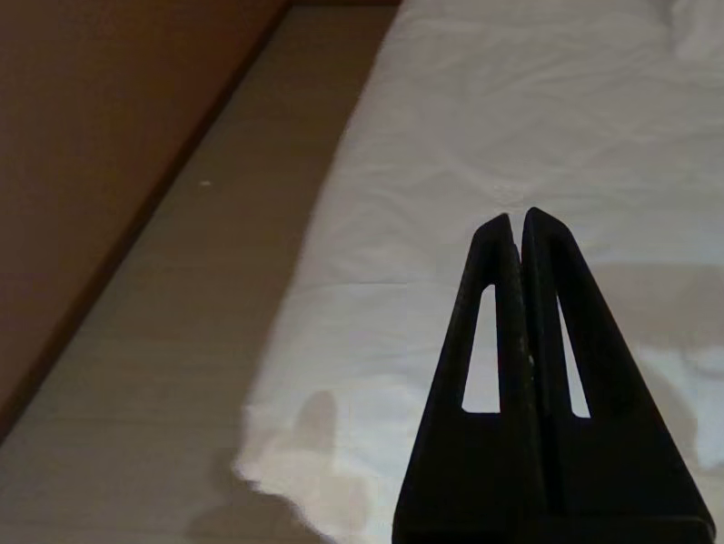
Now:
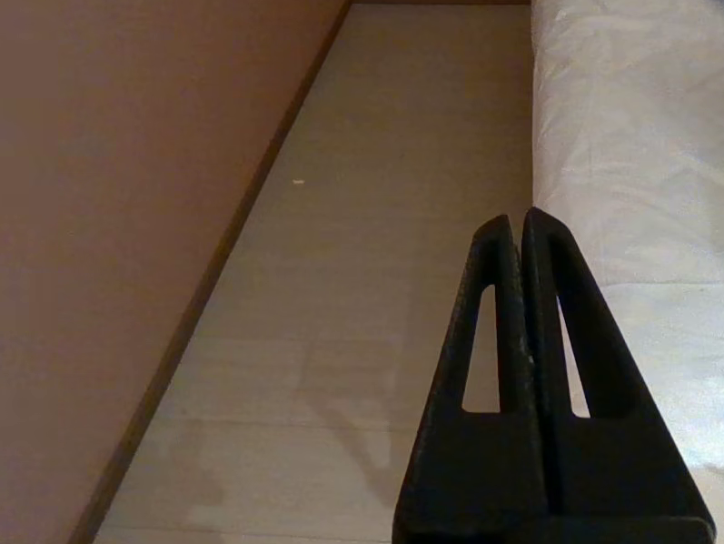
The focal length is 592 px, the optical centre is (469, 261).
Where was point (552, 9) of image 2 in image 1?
[402, 11]
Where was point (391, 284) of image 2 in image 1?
[276, 284]
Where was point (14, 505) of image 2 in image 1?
out of view
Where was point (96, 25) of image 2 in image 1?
out of view
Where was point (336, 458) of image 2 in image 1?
[192, 454]
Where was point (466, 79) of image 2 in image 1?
hidden
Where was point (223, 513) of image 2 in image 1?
[73, 508]
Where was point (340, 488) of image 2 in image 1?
[190, 484]
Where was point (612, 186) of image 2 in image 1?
[369, 188]
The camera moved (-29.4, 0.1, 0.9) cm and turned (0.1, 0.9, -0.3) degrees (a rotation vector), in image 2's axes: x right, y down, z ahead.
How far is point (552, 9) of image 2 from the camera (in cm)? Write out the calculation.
Match in image 1: (402, 11)
Lens distortion: small
Without the rotation = (402, 11) rotated by (-0.1, -0.9, 0.3) degrees = (394, 11)
Shift in x = 394 - 552 = -158 px
Pixels from centre = 394 - 469 = -75 px
Depth = (focal length * move right - pixels from centre * move ahead) / shift = (592 * (-29.4) - (-75) * 0.9) / (-158) = (-17404.8 - (-67.5)) / (-158) = -17337.3 / (-158) = 109.7 cm
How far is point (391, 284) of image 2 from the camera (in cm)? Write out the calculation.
Match in image 1: (276, 284)
Lens distortion: small
Without the rotation = (276, 284) rotated by (-0.1, -0.9, 0.3) degrees = (266, 284)
Shift in x = 266 - 391 = -125 px
Pixels from centre = 266 - 469 = -203 px
Depth = (focal length * move right - pixels from centre * move ahead) / shift = (592 * (-29.4) - (-203) * 0.9) / (-125) = (-17404.8 - (-182.7)) / (-125) = -17222.1 / (-125) = 137.8 cm
